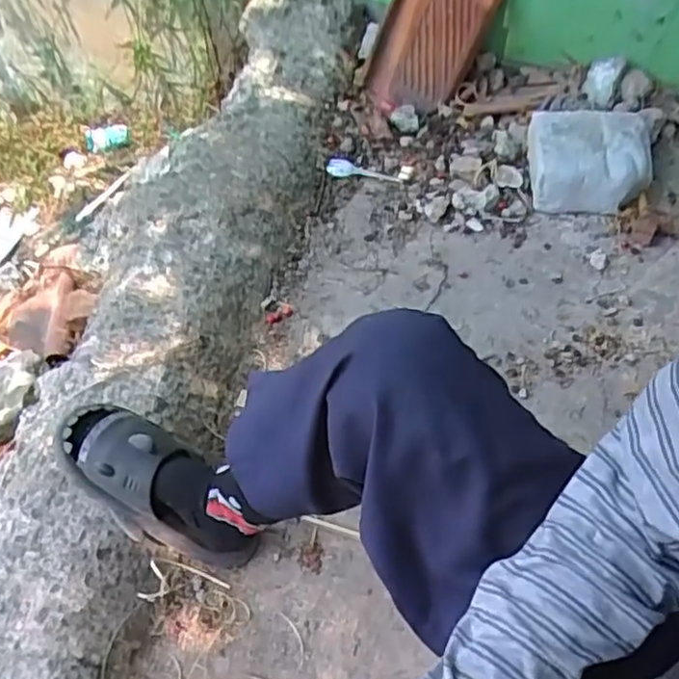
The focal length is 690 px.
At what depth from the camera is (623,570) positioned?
1.352 feet

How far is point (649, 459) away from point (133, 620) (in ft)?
2.32

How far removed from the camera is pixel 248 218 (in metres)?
1.31

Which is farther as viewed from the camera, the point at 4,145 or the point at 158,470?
the point at 4,145

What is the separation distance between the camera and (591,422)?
1.08 m

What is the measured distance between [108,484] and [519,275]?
0.81 metres

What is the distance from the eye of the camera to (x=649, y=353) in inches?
45.22

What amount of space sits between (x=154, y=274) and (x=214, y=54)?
1.09 meters

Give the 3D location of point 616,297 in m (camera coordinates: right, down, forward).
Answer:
(0.506, -0.076, 1.246)

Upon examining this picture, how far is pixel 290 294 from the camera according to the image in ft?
4.16

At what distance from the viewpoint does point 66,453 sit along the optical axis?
0.88 m

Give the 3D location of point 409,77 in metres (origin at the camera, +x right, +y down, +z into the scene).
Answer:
(0.161, -0.590, 1.608)

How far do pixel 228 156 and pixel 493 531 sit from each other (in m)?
1.11

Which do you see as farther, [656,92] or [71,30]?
[71,30]

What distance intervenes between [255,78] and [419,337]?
4.139 feet

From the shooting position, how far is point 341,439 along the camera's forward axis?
20.95 inches

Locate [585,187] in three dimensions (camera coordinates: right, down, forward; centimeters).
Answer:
(47.7, -29.3, 134.4)

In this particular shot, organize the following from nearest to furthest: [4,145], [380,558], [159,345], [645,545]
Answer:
[645,545]
[380,558]
[159,345]
[4,145]

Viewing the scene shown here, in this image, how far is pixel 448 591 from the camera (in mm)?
524

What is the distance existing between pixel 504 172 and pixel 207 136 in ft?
2.02

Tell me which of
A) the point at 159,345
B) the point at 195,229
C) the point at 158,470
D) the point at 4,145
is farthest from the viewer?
the point at 4,145

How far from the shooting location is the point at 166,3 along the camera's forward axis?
200.1 cm

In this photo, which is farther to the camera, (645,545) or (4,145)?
(4,145)
